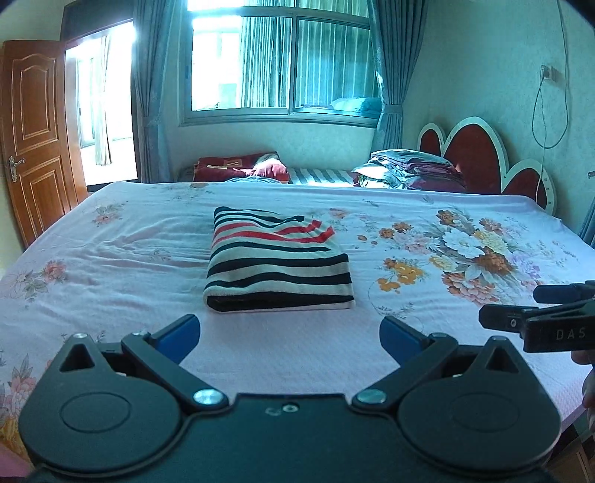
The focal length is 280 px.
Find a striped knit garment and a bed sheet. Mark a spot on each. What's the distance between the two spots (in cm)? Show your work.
Striped knit garment: pixel (271, 260), depth ≈ 41.3 cm
Bed sheet: pixel (125, 260), depth ≈ 45.5 cm
Offset in the image plane ≈ 28.3 cm
Depth offset = 45.5 - 41.3 = 4.2 cm
Distance = √(offset in the image plane² + depth offset²) = √(28.3² + 4.2²) = 28.6 cm
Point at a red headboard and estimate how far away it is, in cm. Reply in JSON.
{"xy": [476, 149], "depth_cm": 144.9}
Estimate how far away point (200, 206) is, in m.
0.688
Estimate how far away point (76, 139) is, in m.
1.904
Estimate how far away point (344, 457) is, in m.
0.042
